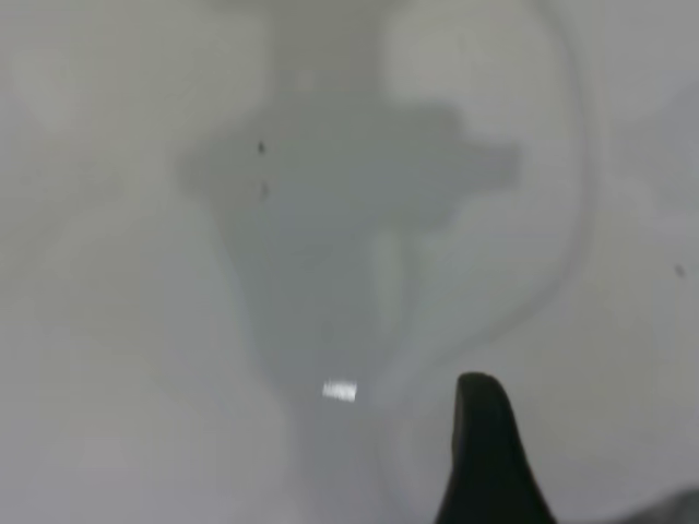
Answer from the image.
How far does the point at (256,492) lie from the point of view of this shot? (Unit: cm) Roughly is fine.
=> 38 centimetres
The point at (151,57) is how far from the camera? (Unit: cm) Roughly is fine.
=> 30 centimetres
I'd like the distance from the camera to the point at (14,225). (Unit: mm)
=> 322 millimetres
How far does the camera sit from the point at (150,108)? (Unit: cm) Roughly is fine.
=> 30 centimetres
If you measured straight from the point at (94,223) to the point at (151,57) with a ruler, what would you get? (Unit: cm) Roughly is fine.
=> 8 centimetres
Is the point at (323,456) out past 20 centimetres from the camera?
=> yep
